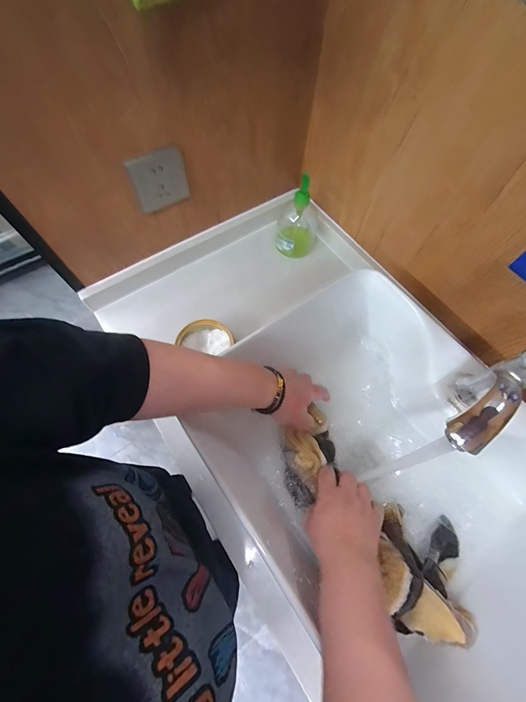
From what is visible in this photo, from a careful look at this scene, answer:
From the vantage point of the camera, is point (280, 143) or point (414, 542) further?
point (280, 143)

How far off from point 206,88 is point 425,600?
708 mm

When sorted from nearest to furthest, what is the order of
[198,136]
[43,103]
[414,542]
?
[43,103]
[414,542]
[198,136]

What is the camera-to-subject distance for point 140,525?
0.210 m

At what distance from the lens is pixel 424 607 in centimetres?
32.5

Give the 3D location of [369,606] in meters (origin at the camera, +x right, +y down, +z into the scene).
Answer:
(0.095, 0.227, 0.253)

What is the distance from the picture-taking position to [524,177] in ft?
1.065

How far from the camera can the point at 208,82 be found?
0.389 metres

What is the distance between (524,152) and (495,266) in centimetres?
13.6

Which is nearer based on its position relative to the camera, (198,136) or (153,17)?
(153,17)

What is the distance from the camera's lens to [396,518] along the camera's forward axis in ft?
1.293

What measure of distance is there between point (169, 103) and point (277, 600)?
4.501 feet

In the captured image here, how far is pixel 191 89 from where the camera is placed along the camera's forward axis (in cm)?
38.2

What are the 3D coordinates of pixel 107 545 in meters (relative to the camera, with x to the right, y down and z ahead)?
(-0.102, 0.127, 0.186)

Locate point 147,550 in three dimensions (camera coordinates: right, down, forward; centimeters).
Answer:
(-8.2, 14.1, 20.2)

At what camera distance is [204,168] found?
1.632 ft

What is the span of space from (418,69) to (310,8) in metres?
0.196

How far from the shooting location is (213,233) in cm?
58.9

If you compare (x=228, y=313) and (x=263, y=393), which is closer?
(x=263, y=393)

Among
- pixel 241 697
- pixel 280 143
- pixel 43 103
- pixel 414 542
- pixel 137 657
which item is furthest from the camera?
pixel 241 697

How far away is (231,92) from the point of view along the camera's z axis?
41.9 centimetres

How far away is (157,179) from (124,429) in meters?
1.034

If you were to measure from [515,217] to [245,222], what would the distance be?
0.451 meters
